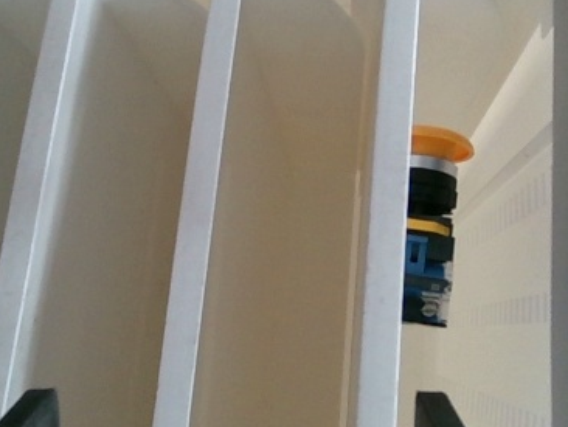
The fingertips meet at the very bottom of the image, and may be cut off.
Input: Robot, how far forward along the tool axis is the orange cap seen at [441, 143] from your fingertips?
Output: Approx. 3.0 in.
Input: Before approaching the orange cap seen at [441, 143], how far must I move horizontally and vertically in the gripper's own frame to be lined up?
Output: It's 3.0 in right and 3.0 in up in the gripper's frame.
